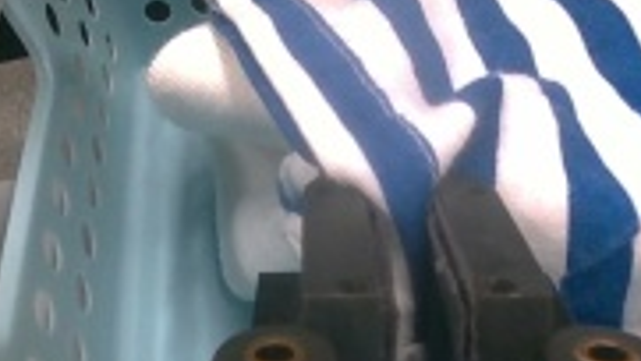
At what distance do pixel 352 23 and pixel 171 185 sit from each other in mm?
89

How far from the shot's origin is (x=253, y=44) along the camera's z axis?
0.429 feet

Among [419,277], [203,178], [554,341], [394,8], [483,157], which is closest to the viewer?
[554,341]

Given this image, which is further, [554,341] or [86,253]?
[86,253]

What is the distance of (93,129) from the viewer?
202 mm

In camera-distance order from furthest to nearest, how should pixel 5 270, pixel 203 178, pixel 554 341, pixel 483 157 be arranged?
pixel 203 178, pixel 5 270, pixel 483 157, pixel 554 341

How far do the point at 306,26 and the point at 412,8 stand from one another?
33 mm

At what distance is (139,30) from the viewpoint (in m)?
0.243

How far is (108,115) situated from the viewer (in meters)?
0.217

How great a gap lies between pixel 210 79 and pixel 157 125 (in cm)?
10.1

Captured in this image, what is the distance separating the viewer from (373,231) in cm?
9.2

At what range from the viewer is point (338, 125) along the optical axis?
11.5 centimetres

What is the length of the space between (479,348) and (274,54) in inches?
2.72

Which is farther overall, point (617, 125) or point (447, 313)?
point (617, 125)

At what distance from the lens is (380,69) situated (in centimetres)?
14.3

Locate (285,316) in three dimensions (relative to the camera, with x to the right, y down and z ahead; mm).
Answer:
(-4, 15, 87)

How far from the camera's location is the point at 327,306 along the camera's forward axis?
0.078m

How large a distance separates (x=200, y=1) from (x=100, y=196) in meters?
0.081

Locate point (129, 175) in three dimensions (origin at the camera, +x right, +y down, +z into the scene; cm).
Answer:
(-5.4, -0.1, 21.7)

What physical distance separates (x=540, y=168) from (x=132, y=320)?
11.3cm

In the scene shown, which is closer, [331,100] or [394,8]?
[331,100]

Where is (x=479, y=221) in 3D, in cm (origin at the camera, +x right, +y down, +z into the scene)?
(1.9, 0.5, 9.1)

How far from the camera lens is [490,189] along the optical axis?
102 millimetres
